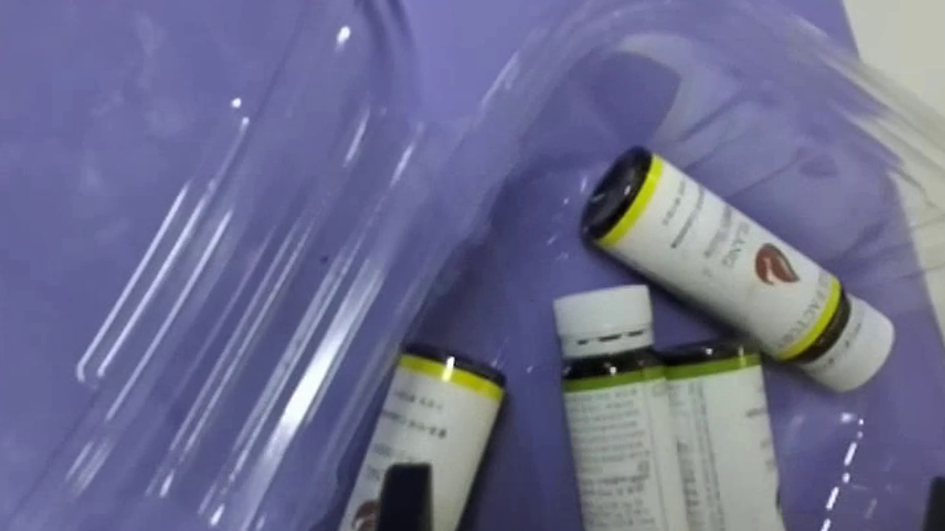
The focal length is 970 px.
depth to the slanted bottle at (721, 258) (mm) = 217
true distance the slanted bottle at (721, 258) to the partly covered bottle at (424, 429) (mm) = 77
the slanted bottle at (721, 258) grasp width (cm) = 2.3
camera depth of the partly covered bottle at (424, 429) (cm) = 20.3
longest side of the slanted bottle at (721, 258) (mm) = 82
